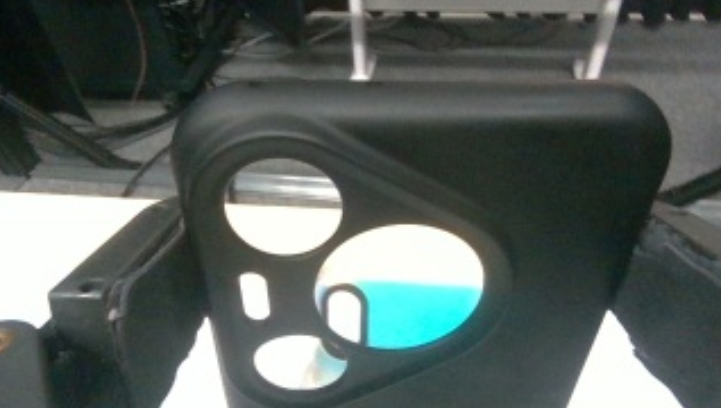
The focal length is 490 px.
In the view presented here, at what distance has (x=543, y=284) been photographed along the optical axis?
85 mm

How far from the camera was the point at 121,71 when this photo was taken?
143.8cm

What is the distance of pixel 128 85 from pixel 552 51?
4.733ft

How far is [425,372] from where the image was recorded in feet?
0.305

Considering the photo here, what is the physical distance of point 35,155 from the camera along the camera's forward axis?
57.64 inches

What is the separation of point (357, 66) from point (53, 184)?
1.002 metres

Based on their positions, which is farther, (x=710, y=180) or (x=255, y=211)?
(x=710, y=180)

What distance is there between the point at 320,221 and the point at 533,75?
1.468 metres

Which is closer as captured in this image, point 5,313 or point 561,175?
point 561,175

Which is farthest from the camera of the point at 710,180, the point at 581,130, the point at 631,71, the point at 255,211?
the point at 631,71

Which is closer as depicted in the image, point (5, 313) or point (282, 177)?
point (5, 313)

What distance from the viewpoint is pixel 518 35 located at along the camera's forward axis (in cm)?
185.9

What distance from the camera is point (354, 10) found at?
1.510 m

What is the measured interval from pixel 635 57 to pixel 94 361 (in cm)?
201.8

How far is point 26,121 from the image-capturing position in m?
1.328

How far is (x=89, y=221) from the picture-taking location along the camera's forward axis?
1.418 feet

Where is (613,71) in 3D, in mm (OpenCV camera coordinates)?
(865, -455, 1675)

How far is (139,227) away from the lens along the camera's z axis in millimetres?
83

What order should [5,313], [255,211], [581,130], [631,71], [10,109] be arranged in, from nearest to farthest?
[581,130], [5,313], [255,211], [10,109], [631,71]

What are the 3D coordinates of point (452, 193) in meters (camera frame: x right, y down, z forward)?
(0.014, -0.002, 0.076)

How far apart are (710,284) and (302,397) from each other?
2.77 inches

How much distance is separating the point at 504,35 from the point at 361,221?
6.496ft

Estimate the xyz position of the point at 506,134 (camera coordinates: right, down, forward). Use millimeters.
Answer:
(21, -10, 72)
